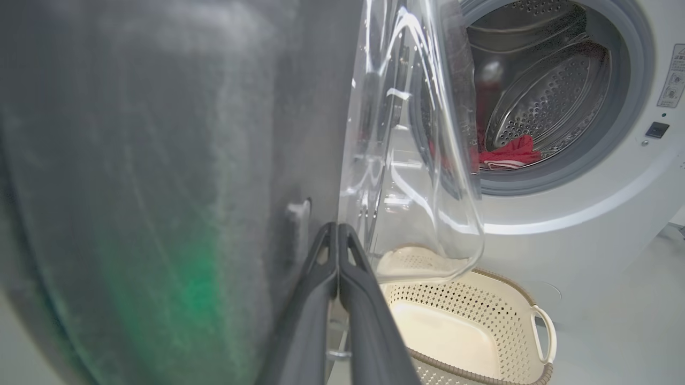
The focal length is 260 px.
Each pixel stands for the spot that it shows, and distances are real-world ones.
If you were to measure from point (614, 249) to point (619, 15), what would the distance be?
14.04 inches

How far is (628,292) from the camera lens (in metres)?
0.644

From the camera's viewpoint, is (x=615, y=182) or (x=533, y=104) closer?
(x=615, y=182)

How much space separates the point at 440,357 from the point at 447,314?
94mm

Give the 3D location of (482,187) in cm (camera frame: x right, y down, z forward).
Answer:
(24.6, 0.3, 45.7)

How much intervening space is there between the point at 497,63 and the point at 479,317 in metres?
0.572

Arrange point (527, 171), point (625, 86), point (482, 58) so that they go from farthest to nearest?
point (482, 58)
point (527, 171)
point (625, 86)

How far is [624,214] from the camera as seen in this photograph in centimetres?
37.8

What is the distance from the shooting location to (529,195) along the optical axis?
43.6 centimetres

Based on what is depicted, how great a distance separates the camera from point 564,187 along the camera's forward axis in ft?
1.339

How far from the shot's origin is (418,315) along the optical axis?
1.845 feet

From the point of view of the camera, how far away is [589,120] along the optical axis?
38.3 centimetres

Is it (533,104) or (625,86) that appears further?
(533,104)

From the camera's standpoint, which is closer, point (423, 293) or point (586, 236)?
point (586, 236)

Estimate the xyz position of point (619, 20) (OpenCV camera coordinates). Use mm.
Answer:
(321, -194, 280)

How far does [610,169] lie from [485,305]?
32.6 centimetres

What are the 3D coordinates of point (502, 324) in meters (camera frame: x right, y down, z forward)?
(0.311, 0.270, 0.499)

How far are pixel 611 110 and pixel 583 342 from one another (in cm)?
49.8

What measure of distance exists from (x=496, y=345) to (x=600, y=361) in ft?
0.741

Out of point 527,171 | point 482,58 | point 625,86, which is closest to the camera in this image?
point 625,86

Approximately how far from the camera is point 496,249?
49.0 centimetres

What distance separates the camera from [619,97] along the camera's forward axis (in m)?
0.329

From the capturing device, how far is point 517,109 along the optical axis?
60.8cm
